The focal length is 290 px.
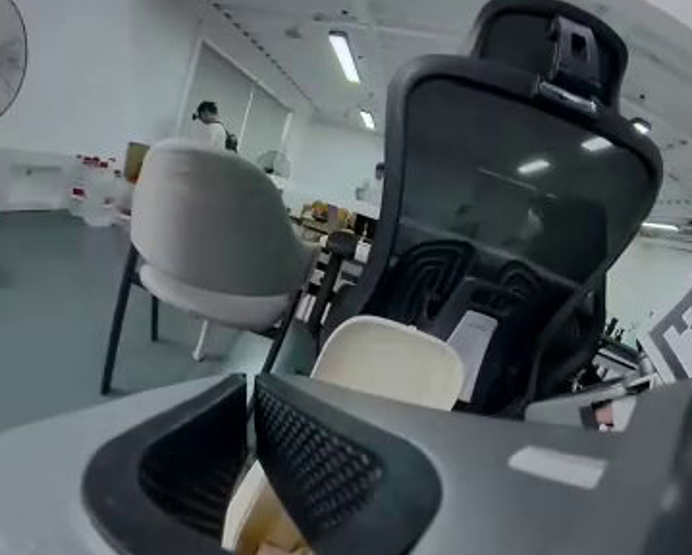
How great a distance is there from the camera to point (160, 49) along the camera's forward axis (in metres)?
2.075

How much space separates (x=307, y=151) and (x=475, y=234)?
19.852 feet

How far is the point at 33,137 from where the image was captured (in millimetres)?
1230

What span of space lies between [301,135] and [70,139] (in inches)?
189.74

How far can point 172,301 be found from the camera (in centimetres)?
61.1

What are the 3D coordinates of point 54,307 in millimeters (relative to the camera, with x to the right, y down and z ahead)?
(-1177, 177, 826)

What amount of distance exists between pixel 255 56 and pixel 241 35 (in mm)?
486

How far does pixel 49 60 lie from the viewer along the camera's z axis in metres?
1.071

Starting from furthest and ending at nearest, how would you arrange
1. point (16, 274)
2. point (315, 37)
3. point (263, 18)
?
point (315, 37)
point (263, 18)
point (16, 274)

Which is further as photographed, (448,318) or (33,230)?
(33,230)

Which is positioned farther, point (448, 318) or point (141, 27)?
point (141, 27)

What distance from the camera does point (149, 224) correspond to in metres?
0.461

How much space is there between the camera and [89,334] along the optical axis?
2.745ft

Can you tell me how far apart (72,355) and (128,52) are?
9.419ft

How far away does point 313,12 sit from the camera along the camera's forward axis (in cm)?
244.8

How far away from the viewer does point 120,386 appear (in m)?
0.734

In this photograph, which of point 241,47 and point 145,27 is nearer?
point 145,27

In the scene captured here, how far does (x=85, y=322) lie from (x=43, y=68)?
2.174 m

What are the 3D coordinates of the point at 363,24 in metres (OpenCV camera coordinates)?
(0.339, -2.416, 2.294)

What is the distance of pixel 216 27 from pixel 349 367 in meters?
4.312

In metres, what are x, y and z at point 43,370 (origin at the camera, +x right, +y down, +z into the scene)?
(-0.901, 0.346, 0.586)

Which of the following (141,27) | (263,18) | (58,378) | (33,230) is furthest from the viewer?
(263,18)

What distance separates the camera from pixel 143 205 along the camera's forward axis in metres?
0.452
